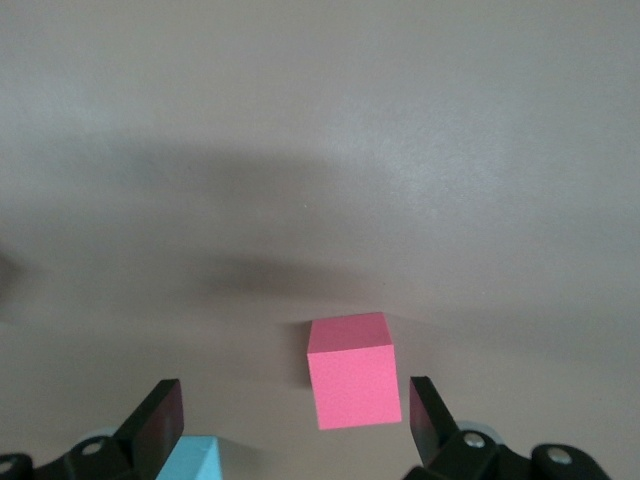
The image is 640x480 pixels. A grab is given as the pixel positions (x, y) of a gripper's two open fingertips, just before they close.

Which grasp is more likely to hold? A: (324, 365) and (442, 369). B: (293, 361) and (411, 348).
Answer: B

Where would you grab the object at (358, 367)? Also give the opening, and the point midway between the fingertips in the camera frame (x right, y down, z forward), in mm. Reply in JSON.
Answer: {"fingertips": [[301, 371], [406, 359]], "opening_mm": 79, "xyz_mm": [23, 93, 289]}

